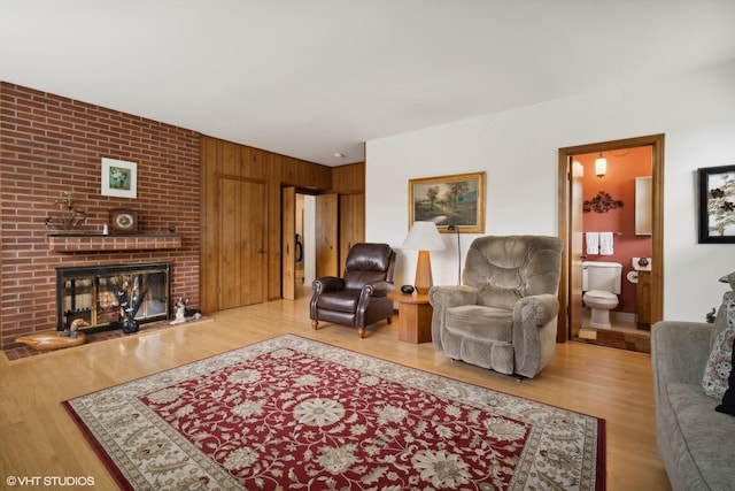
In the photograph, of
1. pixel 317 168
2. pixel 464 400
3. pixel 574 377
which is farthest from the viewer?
pixel 317 168

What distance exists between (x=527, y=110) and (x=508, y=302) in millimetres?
2071

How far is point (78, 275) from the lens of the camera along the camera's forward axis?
3.46 m

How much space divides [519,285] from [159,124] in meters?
4.41

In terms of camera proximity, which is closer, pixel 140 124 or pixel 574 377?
pixel 574 377

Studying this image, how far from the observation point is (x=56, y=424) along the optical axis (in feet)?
6.13

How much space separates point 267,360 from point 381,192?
2784 mm

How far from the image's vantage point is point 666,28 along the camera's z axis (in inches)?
87.2

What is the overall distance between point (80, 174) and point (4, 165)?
0.55 m

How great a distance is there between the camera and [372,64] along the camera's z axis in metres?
2.72

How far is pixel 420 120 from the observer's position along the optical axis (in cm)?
401

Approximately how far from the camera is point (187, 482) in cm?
144

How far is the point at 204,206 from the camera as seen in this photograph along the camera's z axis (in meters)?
4.64

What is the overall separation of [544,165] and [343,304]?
8.31 ft

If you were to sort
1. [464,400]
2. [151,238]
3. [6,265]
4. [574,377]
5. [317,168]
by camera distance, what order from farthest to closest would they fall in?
1. [317,168]
2. [151,238]
3. [6,265]
4. [574,377]
5. [464,400]

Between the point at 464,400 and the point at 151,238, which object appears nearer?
the point at 464,400

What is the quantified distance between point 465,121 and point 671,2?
210 cm

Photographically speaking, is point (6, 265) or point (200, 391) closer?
point (200, 391)

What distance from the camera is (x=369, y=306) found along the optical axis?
3.57 meters

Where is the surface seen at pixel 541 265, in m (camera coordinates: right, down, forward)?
(1.47, 0.17, 2.87)

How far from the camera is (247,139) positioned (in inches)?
190

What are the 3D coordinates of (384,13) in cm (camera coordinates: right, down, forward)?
(10, -143, 209)

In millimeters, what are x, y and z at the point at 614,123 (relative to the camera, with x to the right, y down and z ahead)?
(2274, -1119, 3119)
